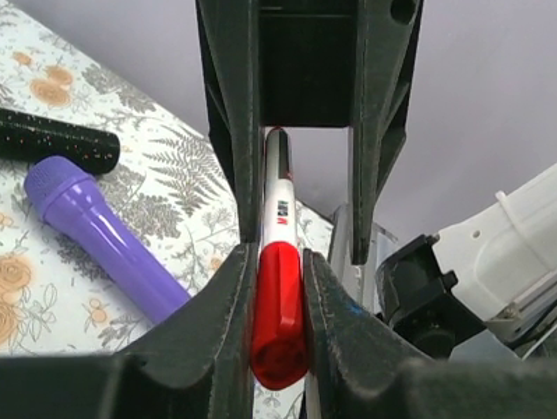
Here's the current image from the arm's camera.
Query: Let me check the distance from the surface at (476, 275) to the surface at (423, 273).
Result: 1.7 in
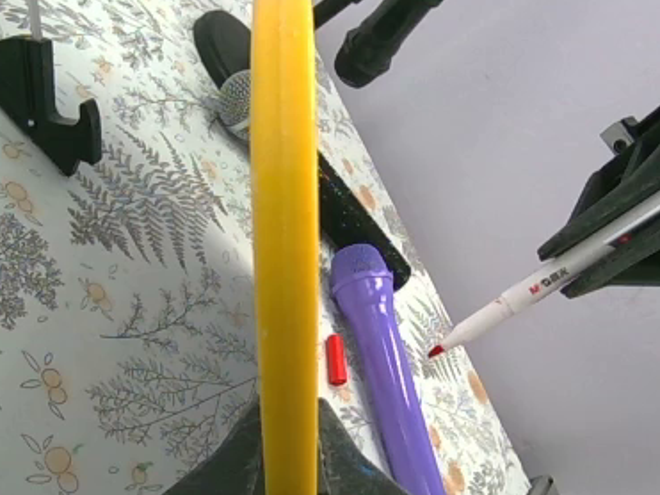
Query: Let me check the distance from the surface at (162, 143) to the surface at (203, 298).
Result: 4.5 in
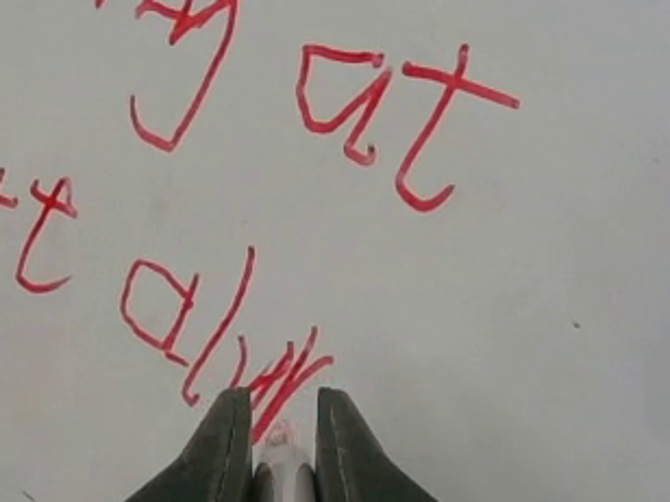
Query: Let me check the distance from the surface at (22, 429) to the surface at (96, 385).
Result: 1.5 in
